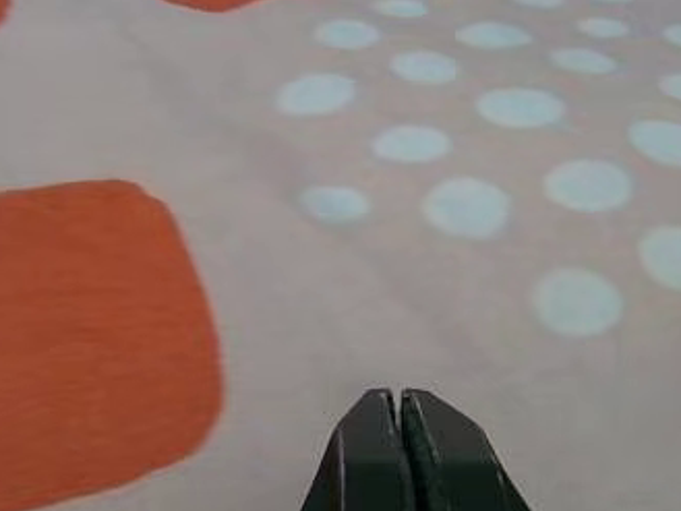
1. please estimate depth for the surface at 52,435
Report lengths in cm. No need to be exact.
12 cm from the camera.
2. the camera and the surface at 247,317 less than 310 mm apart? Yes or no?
Yes.
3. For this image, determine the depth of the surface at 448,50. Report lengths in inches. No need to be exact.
It's roughly 8 in from the lens.
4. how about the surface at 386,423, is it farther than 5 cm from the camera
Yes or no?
Yes.
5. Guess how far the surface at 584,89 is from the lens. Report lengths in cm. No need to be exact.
About 19 cm from the camera.
